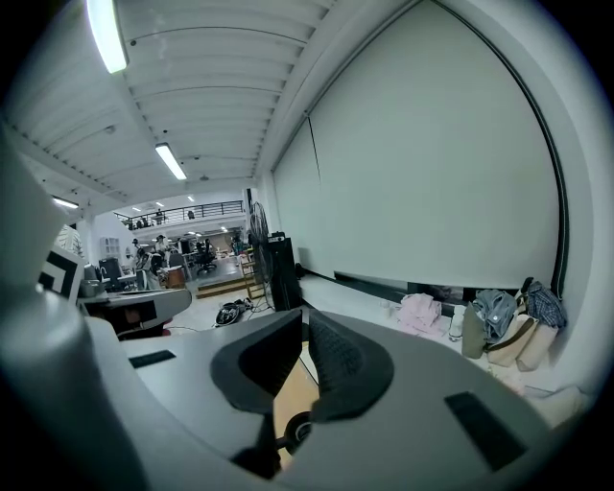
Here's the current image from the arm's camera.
the depth at pixel 313,122? Answer in metres. Answer: 1.39 meters
I want to know how far pixel 205,230 is from the camera. Answer in metres. Answer: 4.62 meters
I want the one farther from the camera, pixel 246,175 or pixel 301,123. Answer: pixel 246,175
Estimate depth: pixel 223,203. Answer in metres. Answer: 4.89 meters
pixel 214,279 vs pixel 228,168, which is further away Answer: pixel 214,279
